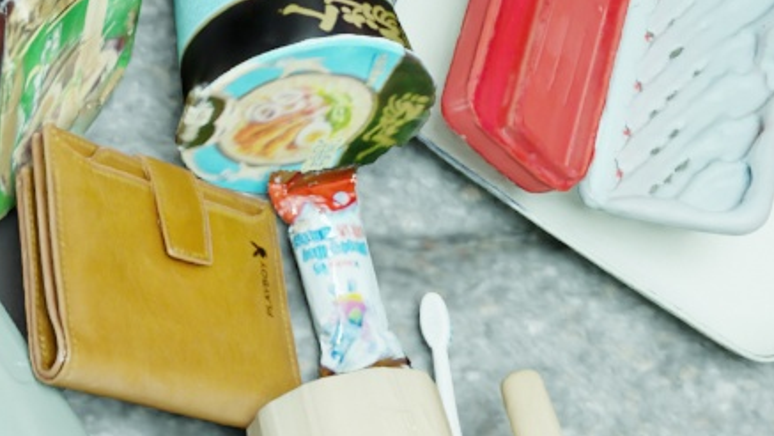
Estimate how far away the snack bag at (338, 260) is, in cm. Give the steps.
Endpoints: (305, 173), (361, 370)
True span ≈ 8.7 cm
Span in pixels = sqrt((361 - 305)^2 + (370 - 173)^2) = 205 px
Focal length ≈ 1630 px
Distance from the camera = focal length * true span / span in pixels = 1630 * 8.7 / 205 = 69.2 cm
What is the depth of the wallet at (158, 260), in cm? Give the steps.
Endpoints: (35, 134), (300, 382)
True span ≈ 14.5 cm
Span in pixels = sqrt((300 - 35)^2 + (382 - 134)^2) = 363 px
Distance from the camera = focal length * true span / span in pixels = 1630 * 14.5 / 363 = 65.1 cm
